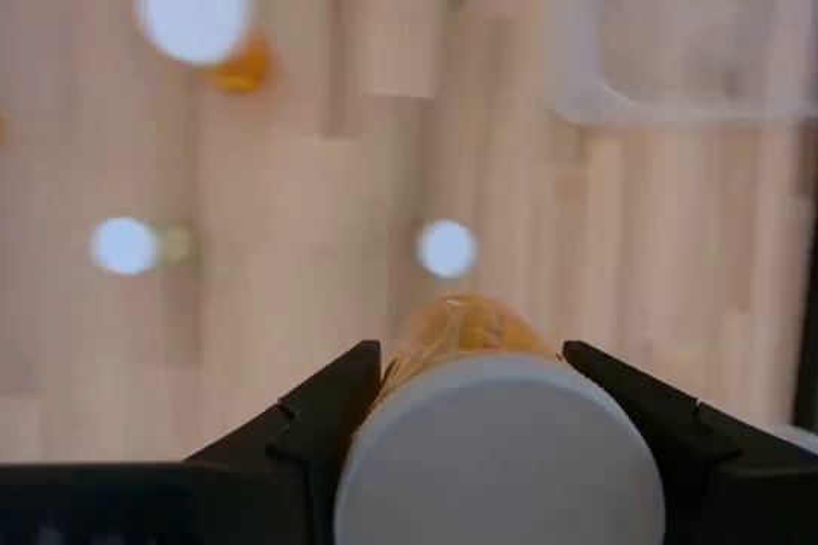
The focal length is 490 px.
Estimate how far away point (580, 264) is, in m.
0.311
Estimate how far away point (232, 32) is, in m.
0.219
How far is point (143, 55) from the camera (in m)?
0.280
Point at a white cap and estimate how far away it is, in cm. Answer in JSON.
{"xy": [500, 456], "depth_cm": 6.5}
